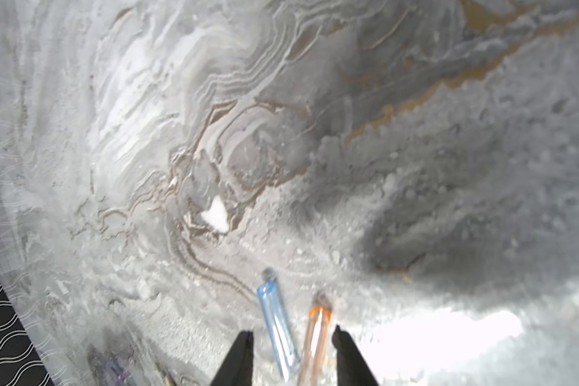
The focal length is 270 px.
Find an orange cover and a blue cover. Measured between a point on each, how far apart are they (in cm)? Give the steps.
Orange cover: at (315, 343), depth ≈ 13.5 cm
Blue cover: at (276, 326), depth ≈ 14.0 cm
Gap across the image ≈ 2.0 cm
Depth gap = 14.0 - 13.5 = 0.5 cm
Total distance = sqrt(gap across the image^2 + depth gap^2) = sqrt(2.0^2 + 0.5^2) = 2.1 cm
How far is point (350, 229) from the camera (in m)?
0.107
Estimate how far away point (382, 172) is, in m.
0.094
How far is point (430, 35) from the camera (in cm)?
7.7
